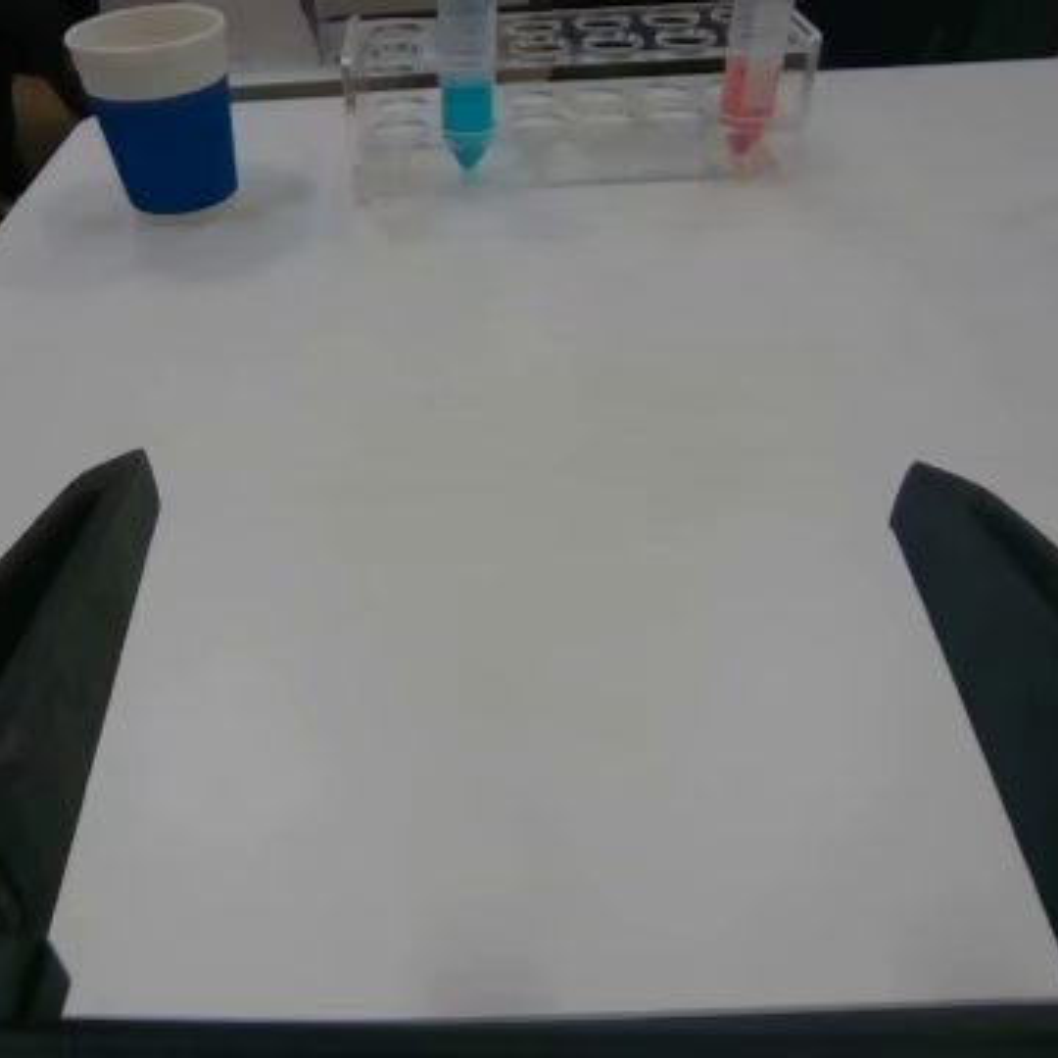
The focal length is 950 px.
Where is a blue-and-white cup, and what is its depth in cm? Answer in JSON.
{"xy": [148, 107], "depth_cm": 45.5}
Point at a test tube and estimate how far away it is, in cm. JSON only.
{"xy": [468, 142], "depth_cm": 49.9}
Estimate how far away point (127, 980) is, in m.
0.217
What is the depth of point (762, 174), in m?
0.515
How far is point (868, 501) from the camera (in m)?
0.323
